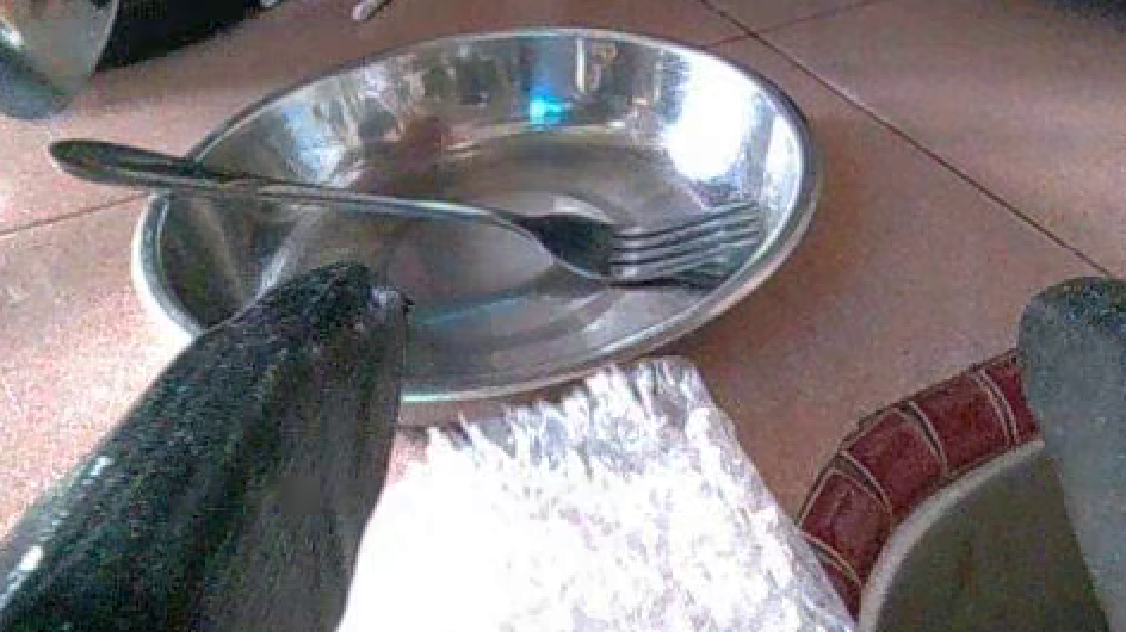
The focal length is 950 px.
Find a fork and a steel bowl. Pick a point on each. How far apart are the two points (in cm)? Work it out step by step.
Fork: pixel (697, 249), depth ≈ 24.0 cm
Steel bowl: pixel (607, 125), depth ≈ 29.0 cm
Offset across the image ≈ 4.6 cm
Depth offset = 29.0 − 24.0 = 5.0 cm
Distance = √(offset across the image² + depth offset²) = √(4.6² + 5.0²) = 6.8 cm
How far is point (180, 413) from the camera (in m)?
0.068
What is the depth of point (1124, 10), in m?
0.345
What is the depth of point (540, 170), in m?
0.281
